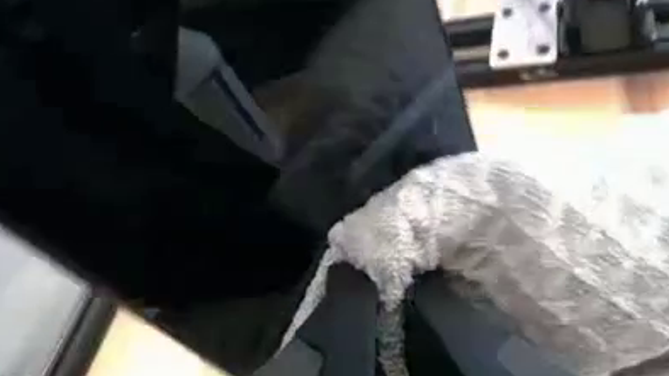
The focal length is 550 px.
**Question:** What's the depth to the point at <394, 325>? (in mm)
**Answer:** 88 millimeters

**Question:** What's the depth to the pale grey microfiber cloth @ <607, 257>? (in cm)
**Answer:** 10.0 centimeters

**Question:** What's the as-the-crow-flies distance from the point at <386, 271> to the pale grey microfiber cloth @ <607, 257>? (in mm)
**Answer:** 42 millimeters

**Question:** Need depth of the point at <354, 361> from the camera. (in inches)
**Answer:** 2.6 inches

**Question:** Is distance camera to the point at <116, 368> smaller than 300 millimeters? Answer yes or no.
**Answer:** No

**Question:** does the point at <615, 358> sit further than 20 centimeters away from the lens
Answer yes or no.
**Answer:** No

